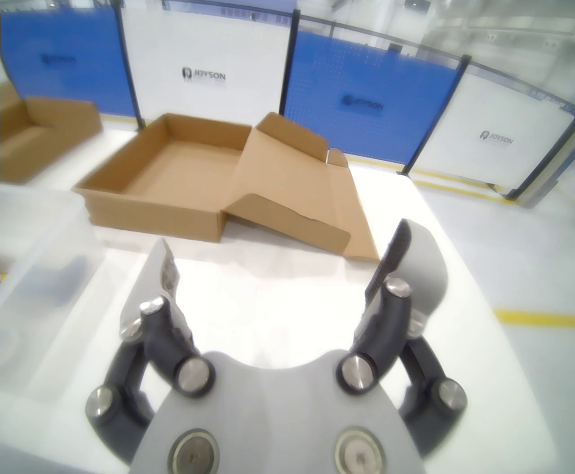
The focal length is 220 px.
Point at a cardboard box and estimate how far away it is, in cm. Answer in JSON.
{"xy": [184, 173], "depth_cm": 45.5}
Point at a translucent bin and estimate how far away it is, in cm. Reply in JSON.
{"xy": [50, 249], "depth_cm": 19.9}
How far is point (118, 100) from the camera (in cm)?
218.3
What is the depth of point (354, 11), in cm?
160.9
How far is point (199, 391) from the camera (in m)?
0.056
